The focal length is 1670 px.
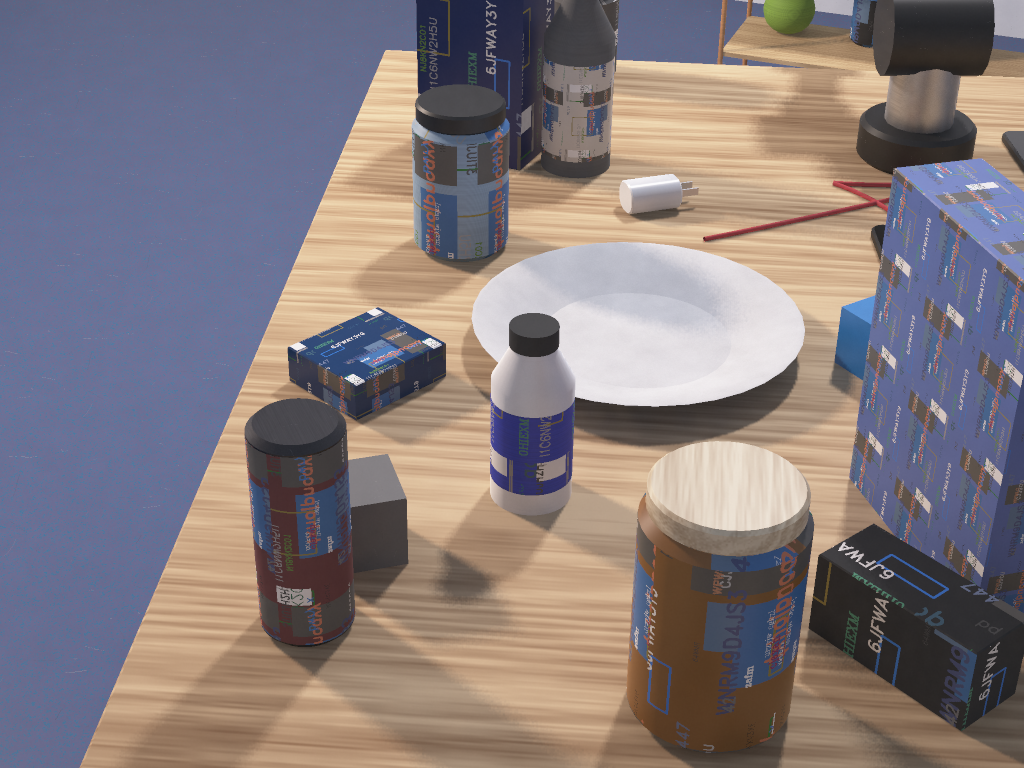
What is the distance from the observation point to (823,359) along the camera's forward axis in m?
1.194

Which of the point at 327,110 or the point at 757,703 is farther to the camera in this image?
the point at 327,110

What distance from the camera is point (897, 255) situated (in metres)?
0.964

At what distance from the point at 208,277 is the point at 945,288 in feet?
6.963

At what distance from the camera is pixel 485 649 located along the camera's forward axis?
36.32 inches

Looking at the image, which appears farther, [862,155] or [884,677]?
[862,155]

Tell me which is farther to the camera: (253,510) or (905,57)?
(905,57)

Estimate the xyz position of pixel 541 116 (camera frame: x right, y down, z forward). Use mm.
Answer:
(26, -236, 1476)

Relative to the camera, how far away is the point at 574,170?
1.446 metres

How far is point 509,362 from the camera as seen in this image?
0.991 m

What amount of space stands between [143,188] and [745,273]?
2.143 meters

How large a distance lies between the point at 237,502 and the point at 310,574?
16.1cm

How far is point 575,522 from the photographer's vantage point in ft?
3.358

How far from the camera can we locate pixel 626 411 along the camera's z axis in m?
1.132

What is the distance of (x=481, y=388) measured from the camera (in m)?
1.154

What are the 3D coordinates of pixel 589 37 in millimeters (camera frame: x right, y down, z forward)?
(64, -288, 1388)
